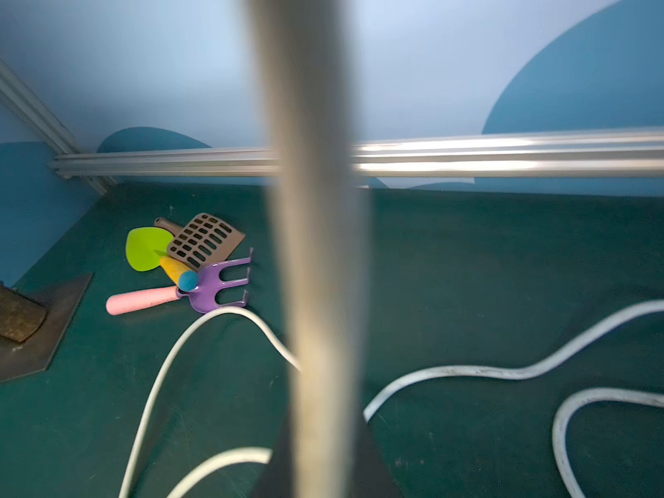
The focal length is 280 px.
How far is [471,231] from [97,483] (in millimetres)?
457

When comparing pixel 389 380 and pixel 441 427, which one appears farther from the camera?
pixel 389 380

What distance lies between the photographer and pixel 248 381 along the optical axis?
0.294 m

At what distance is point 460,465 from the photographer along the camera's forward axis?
22.2 centimetres

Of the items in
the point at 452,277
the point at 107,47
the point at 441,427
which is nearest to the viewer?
the point at 441,427

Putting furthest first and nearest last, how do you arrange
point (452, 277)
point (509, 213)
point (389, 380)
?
point (509, 213) → point (452, 277) → point (389, 380)

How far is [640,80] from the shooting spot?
0.250m

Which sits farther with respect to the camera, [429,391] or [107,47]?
[107,47]

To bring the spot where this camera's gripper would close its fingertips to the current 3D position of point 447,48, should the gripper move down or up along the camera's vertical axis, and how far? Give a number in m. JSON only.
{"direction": "up", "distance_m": 0.232}

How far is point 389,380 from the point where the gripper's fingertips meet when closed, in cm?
18.9

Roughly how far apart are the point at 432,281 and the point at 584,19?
246mm

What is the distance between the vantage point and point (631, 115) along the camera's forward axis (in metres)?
0.272

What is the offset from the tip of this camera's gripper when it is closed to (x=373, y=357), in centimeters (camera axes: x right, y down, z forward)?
(4.4, 5.2, 18.2)

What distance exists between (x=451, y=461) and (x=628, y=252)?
0.829ft

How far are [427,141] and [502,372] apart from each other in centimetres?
22.9

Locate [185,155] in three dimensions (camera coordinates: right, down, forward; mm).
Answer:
(-248, -148, 453)

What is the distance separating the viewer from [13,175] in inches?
19.38

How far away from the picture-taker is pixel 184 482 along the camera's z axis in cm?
25.2

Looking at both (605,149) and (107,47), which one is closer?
(605,149)

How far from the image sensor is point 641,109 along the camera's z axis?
10.47 inches

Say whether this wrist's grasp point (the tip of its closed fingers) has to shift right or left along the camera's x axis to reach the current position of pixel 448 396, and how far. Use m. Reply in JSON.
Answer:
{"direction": "right", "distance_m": 0.102}

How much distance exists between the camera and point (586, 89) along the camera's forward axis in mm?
267

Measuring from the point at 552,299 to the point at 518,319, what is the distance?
1.52 inches

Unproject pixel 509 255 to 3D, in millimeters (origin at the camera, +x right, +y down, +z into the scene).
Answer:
(190, 5, 310)

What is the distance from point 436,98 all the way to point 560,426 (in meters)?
0.299

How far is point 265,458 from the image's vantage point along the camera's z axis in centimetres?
6.7

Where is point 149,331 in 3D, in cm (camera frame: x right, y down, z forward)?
(-24.0, 10.0, 36.1)
